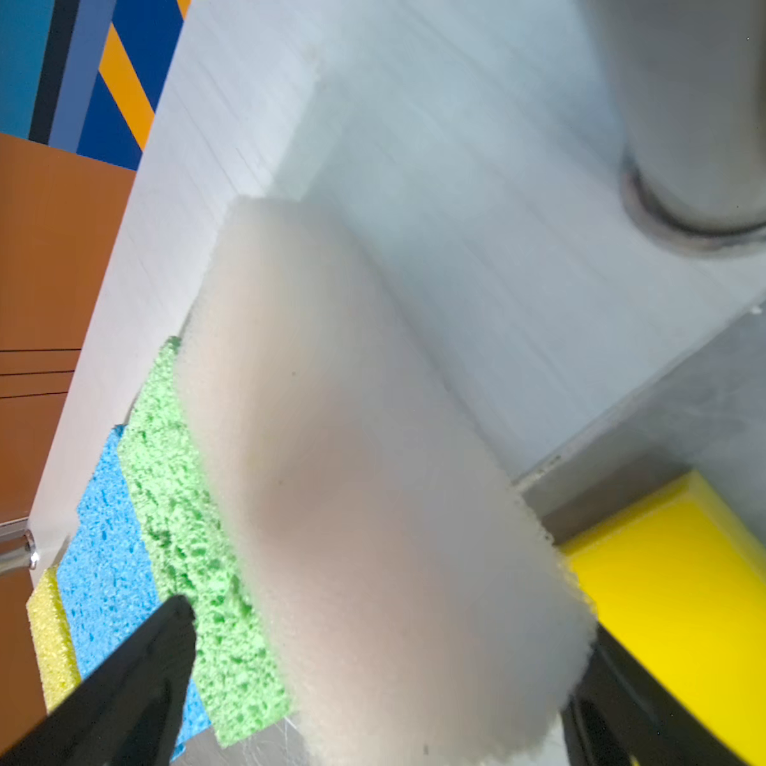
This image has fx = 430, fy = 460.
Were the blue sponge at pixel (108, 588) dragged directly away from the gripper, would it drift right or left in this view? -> Left
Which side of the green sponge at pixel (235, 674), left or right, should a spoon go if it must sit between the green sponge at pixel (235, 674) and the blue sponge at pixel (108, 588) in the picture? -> Left
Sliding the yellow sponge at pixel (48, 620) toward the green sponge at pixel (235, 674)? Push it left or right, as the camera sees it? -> Right
